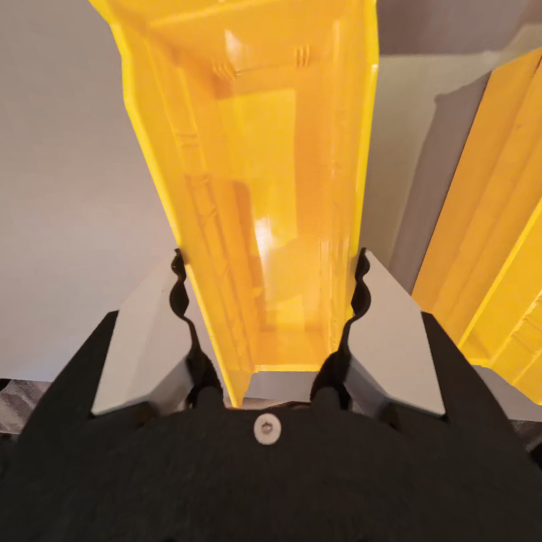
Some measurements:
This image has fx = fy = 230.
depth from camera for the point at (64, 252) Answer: 29.5 cm.
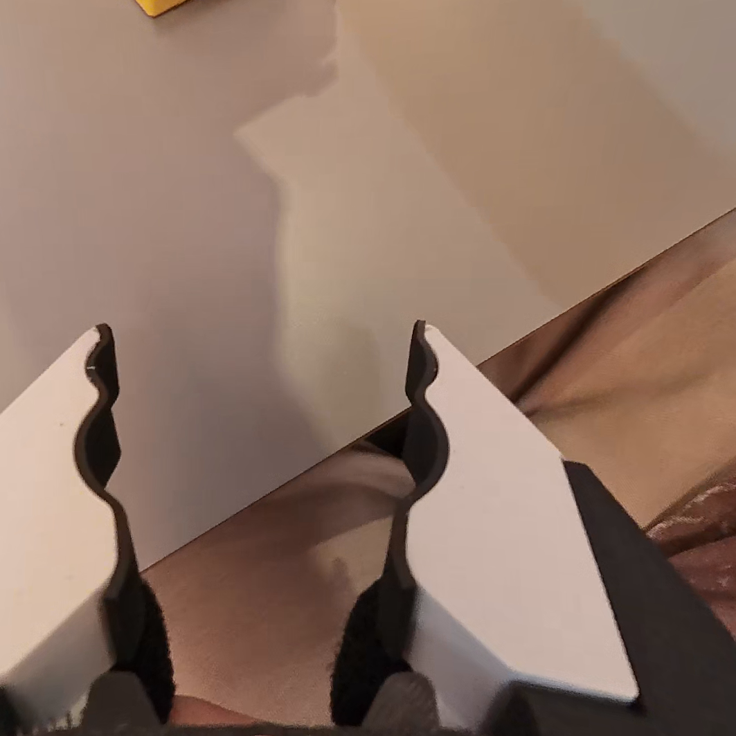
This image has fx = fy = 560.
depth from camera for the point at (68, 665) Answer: 5.9 cm.
